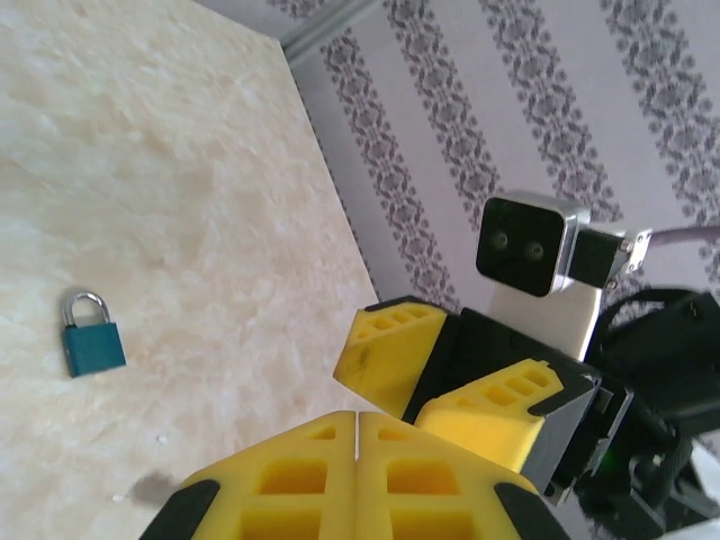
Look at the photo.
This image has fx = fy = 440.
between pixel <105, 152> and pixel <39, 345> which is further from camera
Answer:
pixel <105, 152>
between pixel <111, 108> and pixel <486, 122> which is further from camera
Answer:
pixel <486, 122>
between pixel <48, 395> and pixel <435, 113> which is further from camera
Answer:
pixel <435, 113>
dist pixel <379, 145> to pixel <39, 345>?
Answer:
about 59.7 cm
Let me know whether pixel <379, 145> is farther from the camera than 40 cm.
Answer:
yes
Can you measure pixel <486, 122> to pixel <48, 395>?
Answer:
about 64.4 cm
